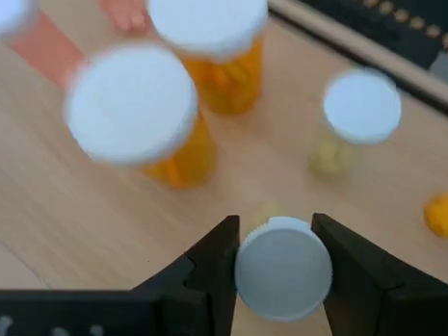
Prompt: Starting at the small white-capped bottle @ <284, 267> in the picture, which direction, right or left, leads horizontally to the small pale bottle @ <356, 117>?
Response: right

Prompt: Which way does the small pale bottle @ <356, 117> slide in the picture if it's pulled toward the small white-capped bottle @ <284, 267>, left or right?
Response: left

